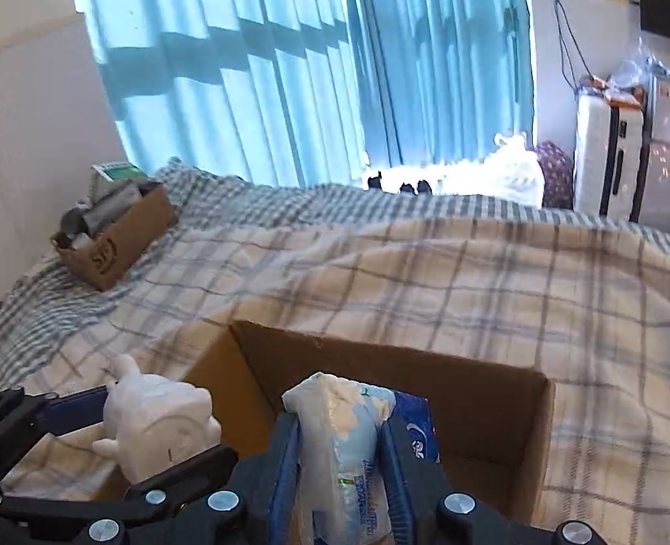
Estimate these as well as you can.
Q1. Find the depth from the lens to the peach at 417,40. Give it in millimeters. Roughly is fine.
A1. I can't tell, because I don't see any peach.

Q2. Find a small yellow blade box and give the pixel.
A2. I don't see the small yellow blade box anywhere in the frame.

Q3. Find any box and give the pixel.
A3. 403,356

